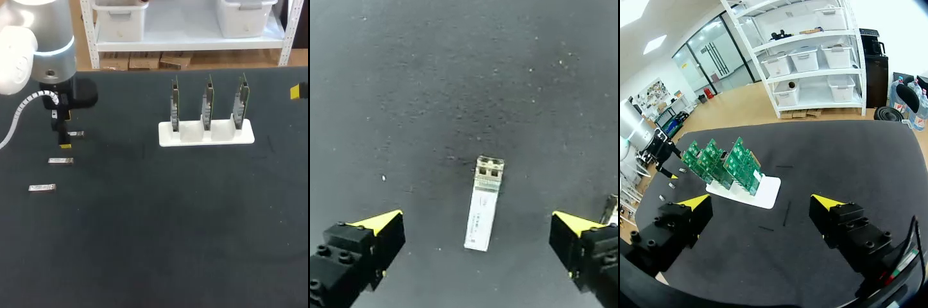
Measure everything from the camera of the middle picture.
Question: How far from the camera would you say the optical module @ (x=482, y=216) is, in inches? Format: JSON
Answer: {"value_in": 4.4}

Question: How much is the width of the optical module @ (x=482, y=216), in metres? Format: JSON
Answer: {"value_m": 0.014}

